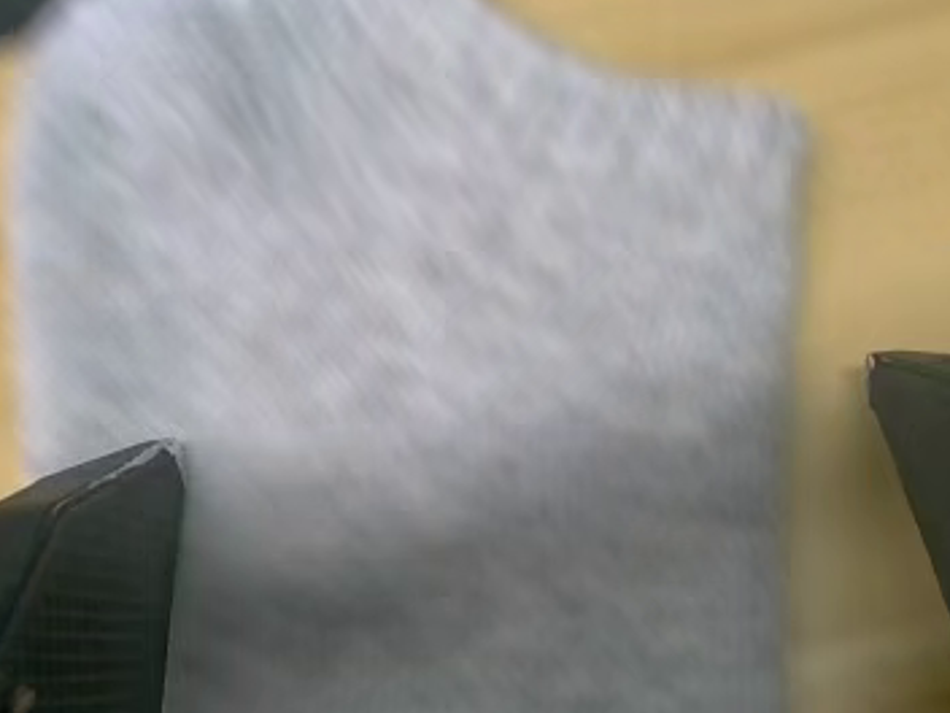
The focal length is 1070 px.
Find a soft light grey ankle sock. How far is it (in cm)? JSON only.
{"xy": [441, 284], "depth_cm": 10.9}
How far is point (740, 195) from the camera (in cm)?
11.0
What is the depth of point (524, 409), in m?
0.105
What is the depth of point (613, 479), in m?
0.103
